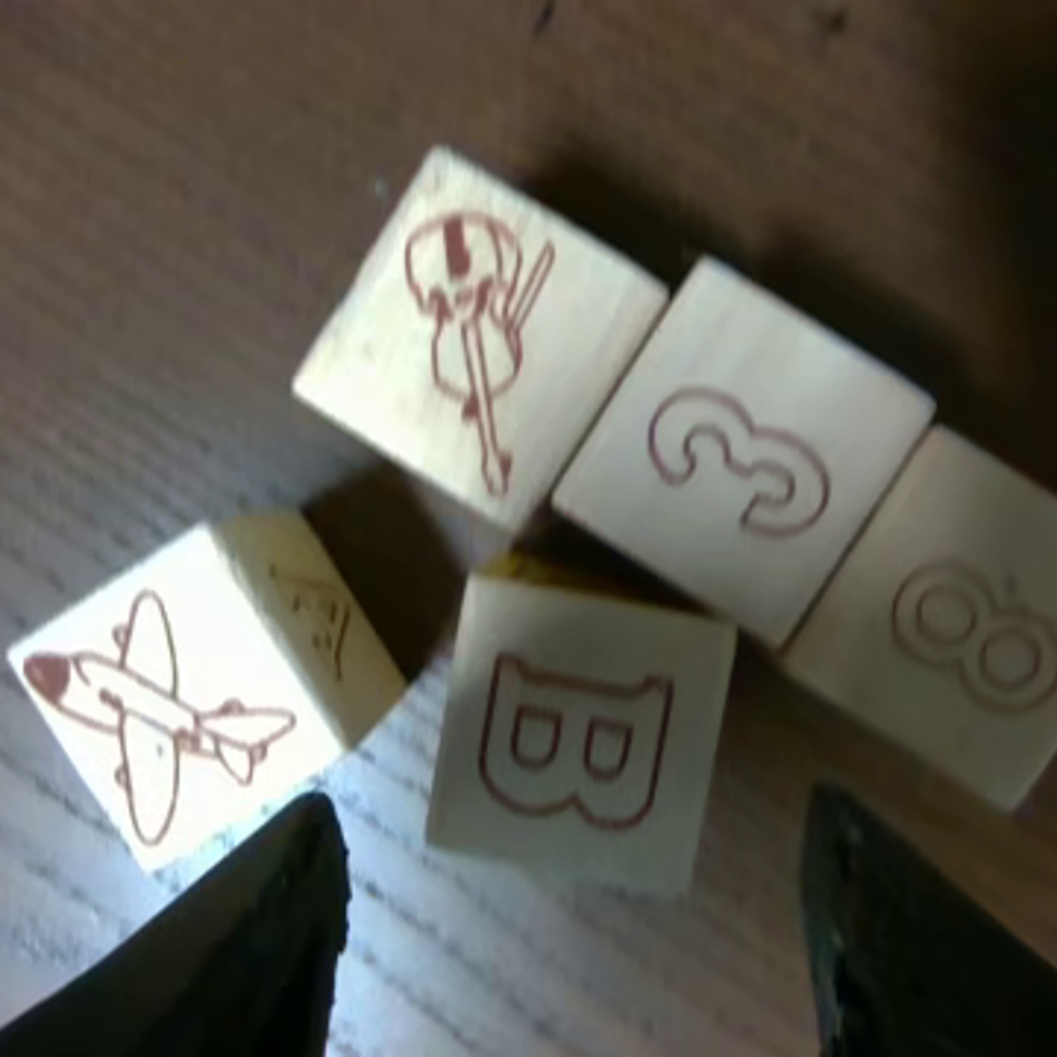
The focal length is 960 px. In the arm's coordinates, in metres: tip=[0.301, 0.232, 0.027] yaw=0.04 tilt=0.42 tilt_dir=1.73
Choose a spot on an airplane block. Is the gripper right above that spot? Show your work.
Airplane block: pixel (206, 679)
Spot straight below the gripper: (557, 850)
Gap right in the picture ≈ -0.038 m
Gap up in the picture ≈ 0.018 m
Picture right, in the arm's axes = (cos(yaw), sin(yaw)) = (cos(0.04), sin(0.04)) = (0.999, 0.040)
Picture up, in the arm's axes = (-sin(yaw), cos(yaw)) = (-0.040, 0.999)
Move = gap right × picture right + gap up × picture up = -0.038 × (0.999, 0.040) + 0.018 × (-0.040, 0.999) = (-0.039, 0.016) m
New position = tip + move = (0.301, 0.232) + (-0.039, 0.016) = (0.262, 0.248) m
Length of the move = √((-0.039)² + 0.016²) = 0.042 m
Lined up (within 0.02 m)? 0.042 ≥ 0.02, so no
